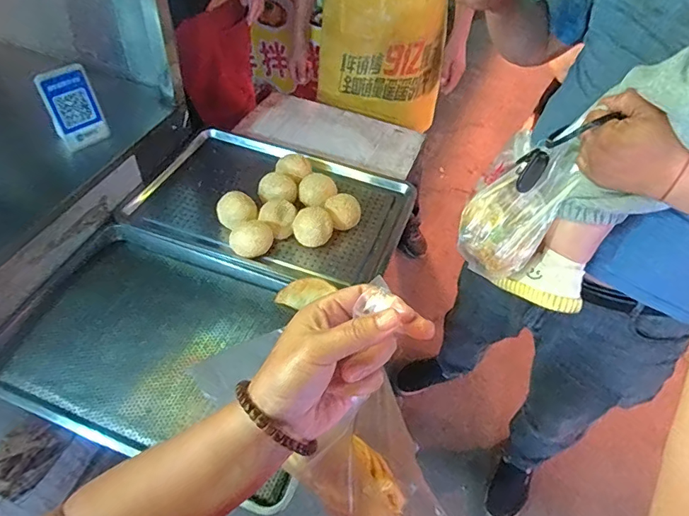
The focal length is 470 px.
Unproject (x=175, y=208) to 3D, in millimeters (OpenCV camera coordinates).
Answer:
(-395, -117, 1090)

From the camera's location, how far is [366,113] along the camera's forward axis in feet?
5.446

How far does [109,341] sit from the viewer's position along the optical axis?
2.848 ft

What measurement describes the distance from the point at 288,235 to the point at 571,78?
609mm

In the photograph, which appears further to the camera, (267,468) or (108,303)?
(108,303)

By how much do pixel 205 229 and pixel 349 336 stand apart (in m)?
0.843

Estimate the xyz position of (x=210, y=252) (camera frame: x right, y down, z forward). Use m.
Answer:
(-0.286, -0.011, 0.994)

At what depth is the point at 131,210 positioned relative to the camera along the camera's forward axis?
1079mm

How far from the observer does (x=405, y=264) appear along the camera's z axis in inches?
88.18

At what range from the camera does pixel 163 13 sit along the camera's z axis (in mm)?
1036

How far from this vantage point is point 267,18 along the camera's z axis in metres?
2.339

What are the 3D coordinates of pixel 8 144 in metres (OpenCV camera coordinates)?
(-0.812, -0.274, 1.125)

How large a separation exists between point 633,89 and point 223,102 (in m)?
1.284

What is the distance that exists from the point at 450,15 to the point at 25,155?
1250mm

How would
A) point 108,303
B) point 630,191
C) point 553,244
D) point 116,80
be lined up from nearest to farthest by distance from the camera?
point 630,191 → point 553,244 → point 108,303 → point 116,80

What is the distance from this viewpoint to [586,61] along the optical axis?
29.30 inches

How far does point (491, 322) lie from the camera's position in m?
1.136

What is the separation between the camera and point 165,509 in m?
0.329

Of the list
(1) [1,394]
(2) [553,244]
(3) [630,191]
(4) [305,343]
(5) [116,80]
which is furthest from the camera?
(5) [116,80]

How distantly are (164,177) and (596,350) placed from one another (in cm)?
103.7

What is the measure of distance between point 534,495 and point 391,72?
1.436m

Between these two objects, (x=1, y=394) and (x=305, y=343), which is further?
(x=1, y=394)

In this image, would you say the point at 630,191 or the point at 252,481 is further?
the point at 630,191
